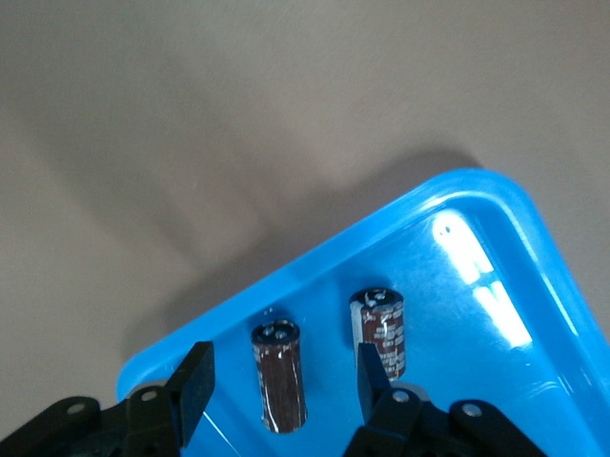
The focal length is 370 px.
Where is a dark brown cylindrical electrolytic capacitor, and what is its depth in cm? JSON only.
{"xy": [276, 340], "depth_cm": 20.8}
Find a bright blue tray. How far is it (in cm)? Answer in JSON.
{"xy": [502, 332], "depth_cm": 22.1}
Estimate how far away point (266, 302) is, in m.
0.196
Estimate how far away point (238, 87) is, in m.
0.199
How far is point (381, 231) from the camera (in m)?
0.179
